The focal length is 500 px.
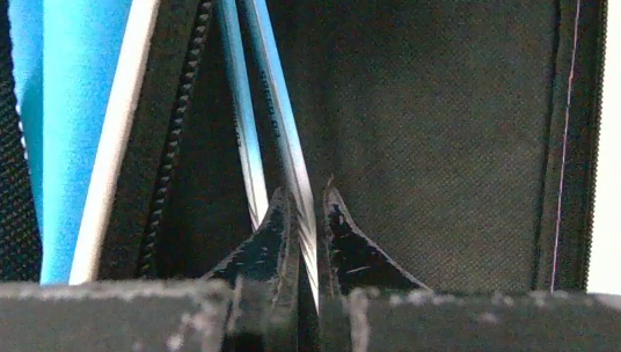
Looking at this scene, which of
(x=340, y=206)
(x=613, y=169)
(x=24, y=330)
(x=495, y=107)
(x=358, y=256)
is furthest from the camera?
(x=495, y=107)

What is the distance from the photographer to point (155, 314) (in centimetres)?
3.4

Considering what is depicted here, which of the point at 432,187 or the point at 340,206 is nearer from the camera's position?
the point at 340,206

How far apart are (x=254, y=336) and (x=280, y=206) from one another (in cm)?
8.3

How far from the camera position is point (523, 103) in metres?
0.19

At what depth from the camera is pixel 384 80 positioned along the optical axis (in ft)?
0.66

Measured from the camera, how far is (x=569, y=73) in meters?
0.18

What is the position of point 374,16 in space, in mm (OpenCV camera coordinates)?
(26, -63, 194)

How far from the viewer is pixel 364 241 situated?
102 mm

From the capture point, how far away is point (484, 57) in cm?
18.9

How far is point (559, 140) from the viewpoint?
185mm

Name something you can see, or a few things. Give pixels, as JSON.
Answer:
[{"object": "thin racket shaft", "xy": [262, 82]}]

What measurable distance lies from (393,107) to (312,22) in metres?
0.05

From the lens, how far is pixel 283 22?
19.5 cm

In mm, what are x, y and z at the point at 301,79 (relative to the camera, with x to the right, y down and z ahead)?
(-3, -39, 199)

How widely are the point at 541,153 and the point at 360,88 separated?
0.07 m

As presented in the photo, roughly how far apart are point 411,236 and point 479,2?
96mm

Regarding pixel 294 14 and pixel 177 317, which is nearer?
pixel 177 317
